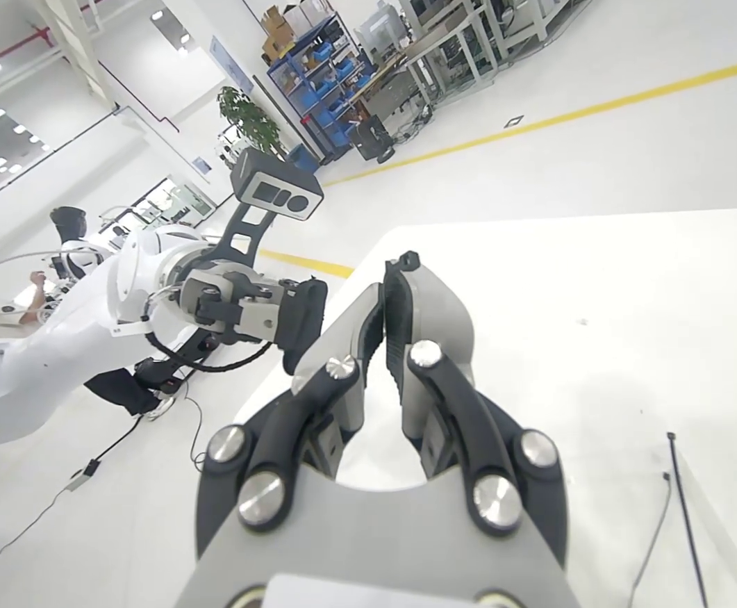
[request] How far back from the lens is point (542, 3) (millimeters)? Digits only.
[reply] 2684
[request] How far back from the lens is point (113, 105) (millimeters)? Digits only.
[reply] 5554
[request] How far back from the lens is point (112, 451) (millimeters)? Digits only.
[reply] 2790
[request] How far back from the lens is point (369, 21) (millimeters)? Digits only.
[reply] 3371
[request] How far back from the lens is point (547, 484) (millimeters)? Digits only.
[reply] 64
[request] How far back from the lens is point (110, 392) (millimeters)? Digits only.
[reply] 2592
